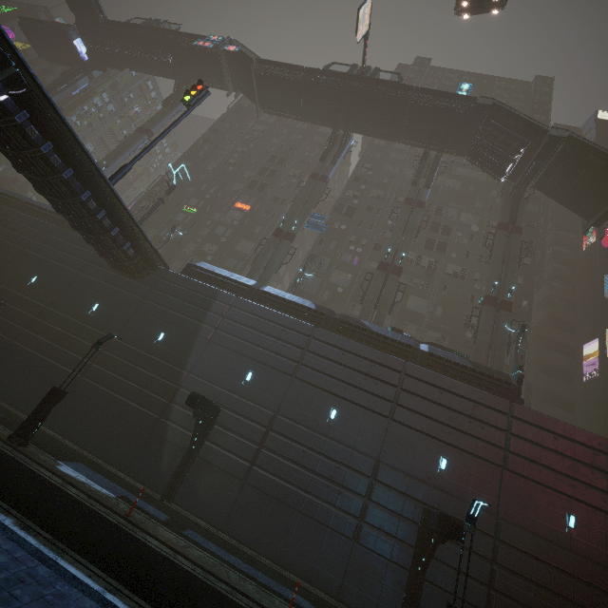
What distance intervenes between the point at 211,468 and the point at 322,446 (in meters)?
6.04

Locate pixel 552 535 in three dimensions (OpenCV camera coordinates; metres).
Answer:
(11.75, 10.94, 14.38)

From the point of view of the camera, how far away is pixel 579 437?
53.2 feet

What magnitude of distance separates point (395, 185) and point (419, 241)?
10.4 m

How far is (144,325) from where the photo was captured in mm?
20562

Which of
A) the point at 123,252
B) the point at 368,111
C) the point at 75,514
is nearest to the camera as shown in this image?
the point at 75,514

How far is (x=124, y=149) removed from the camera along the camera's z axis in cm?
3738

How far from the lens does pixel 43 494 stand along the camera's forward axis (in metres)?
9.73

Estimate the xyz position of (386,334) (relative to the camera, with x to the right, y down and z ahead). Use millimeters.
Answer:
(5457, 2050, 20188)

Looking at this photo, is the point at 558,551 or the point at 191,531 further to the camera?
the point at 558,551

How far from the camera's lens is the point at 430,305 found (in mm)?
33094

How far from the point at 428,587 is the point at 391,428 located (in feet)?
21.9

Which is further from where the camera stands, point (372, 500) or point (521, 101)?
point (521, 101)

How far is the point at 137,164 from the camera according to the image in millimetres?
72938

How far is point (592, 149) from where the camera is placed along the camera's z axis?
2486 cm

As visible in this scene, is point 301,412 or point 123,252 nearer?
point 301,412

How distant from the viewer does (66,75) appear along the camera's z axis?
44.4m

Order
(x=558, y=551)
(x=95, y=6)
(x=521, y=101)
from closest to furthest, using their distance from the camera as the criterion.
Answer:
(x=558, y=551)
(x=95, y=6)
(x=521, y=101)

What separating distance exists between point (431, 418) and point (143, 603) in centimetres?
1467

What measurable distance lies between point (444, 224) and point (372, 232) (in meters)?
9.31

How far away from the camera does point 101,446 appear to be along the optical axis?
55.5 feet

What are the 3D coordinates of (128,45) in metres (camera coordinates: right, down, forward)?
(-24.00, -35.45, 41.62)

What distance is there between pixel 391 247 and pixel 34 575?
92.9 feet
